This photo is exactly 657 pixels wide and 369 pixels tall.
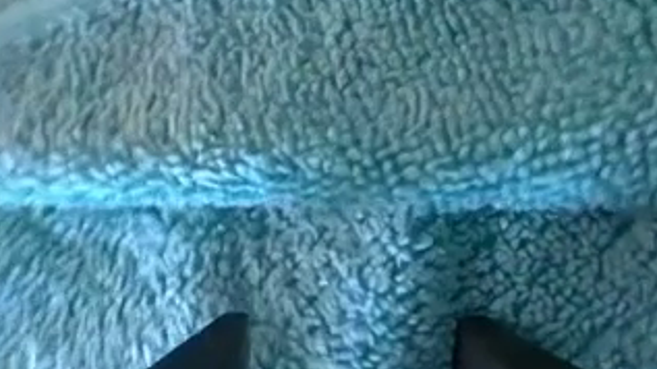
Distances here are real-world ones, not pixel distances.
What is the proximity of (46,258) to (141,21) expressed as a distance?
4.5 cm

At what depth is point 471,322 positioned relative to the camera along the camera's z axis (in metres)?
0.102

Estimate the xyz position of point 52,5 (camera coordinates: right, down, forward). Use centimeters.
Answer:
(-5.1, -3.3, 12.3)

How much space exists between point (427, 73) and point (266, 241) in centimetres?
3.6

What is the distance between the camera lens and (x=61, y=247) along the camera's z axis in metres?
0.118

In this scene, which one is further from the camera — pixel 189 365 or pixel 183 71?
pixel 183 71

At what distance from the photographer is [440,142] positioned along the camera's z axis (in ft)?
0.320

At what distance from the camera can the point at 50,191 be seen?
115 millimetres

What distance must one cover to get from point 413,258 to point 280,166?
0.080 ft

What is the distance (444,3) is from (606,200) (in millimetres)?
37

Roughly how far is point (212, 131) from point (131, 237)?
0.025m

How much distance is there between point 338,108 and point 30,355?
0.071 m

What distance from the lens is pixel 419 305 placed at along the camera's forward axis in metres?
0.101

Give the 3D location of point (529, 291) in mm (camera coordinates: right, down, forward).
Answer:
(29, 16, 99)

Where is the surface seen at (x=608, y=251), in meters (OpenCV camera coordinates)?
(0.040, 0.010, 0.096)

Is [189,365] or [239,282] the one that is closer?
[189,365]

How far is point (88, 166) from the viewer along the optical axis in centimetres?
11.1

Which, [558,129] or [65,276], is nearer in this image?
[558,129]

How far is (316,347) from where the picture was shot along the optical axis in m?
0.103

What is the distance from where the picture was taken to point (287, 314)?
105mm

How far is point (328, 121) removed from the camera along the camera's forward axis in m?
0.102
